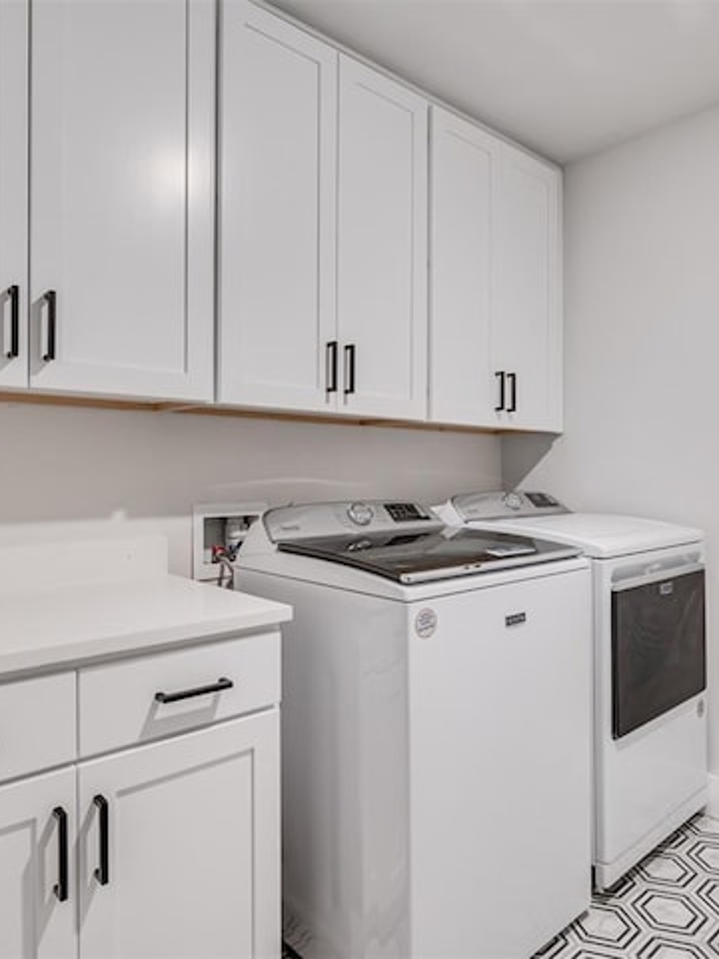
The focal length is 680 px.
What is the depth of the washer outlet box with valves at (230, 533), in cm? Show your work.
Edge pixels: (214, 502), (214, 581)
Real size: about 22.5 cm
Apparent size = 581 - 502 = 79 px
Distance = focal length * real size / apparent size = 680 * 22.5 / 79 = 193.7 cm
